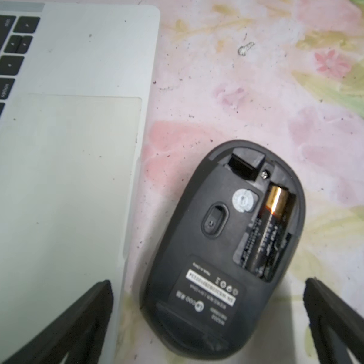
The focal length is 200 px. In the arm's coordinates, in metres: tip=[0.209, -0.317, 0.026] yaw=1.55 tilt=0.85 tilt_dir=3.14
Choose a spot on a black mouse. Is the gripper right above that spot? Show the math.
Black mouse: at (220, 236)
Spot straight below the gripper: (208, 292)
Error right in the picture ≈ 0.006 m
Error up in the picture ≈ 0.022 m
Picture right, in the arm's axes = (cos(yaw), sin(yaw)) = (cos(1.55), sin(1.55)) = (0.021, 1.000)
Picture up, in the arm's axes = (-sin(yaw), cos(yaw)) = (-1.000, 0.021)
Move = error right · picture right + error up · picture up = 0.006 · (0.021, 1.000) + 0.022 · (-1.000, 0.021) = (-0.022, 0.006) m
New position = tip + move = (0.209, -0.317) + (-0.022, 0.006) = (0.187, -0.311) m
Distance to move = √((-0.022)² + 0.006²) = 0.023 m
Lined up (within 0.02 m)? 0.023 ≥ 0.02, so no
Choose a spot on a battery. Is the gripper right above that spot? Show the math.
Battery: at (270, 227)
Spot straight below the gripper: (208, 292)
Error right in the picture ≈ 0.028 m
Error up in the picture ≈ 0.026 m
Picture right, in the arm's axes = (cos(yaw), sin(yaw)) = (cos(1.55), sin(1.55)) = (0.021, 1.000)
Picture up, in the arm's axes = (-sin(yaw), cos(yaw)) = (-1.000, 0.021)
Move = error right · picture right + error up · picture up = 0.028 · (0.021, 1.000) + 0.026 · (-1.000, 0.021) = (-0.025, 0.029) m
New position = tip + move = (0.209, -0.317) + (-0.025, 0.029) = (0.184, -0.288) m
Distance to move = √((-0.025)² + 0.029²) = 0.038 m
Lined up (within 0.02 m)? 0.038 ≥ 0.02, so no
